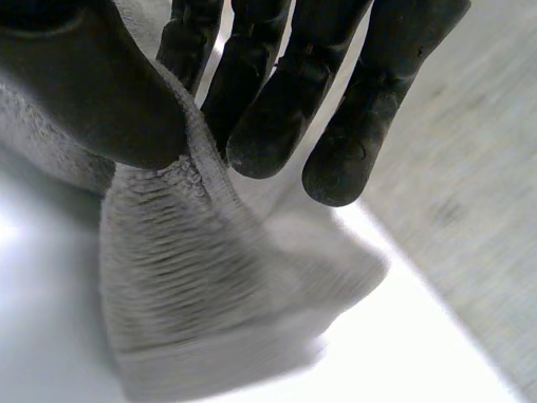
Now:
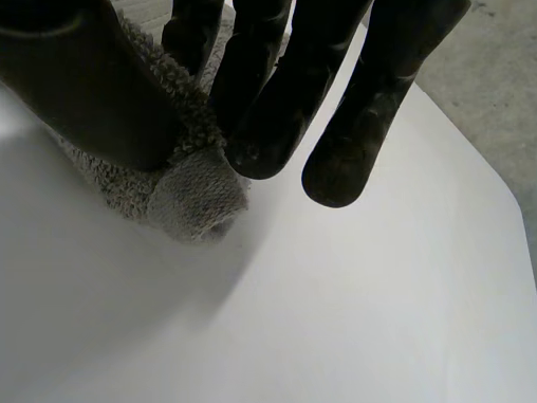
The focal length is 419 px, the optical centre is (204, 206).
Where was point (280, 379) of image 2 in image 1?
out of view
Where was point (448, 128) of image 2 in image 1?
out of view
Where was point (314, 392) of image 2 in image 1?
out of view
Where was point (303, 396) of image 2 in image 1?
out of view
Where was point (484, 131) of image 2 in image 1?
out of view
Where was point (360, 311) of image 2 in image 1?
out of view
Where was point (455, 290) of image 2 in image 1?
out of view
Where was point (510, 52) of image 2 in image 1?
out of view
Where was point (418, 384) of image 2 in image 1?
out of view
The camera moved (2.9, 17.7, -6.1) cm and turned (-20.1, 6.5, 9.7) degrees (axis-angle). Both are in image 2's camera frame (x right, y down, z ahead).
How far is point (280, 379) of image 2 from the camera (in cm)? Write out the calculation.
In image 1: out of view, so can't triangulate
Depth ≈ 18.6 cm
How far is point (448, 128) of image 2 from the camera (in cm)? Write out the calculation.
In image 1: out of view, so can't triangulate
Depth ≈ 54.4 cm
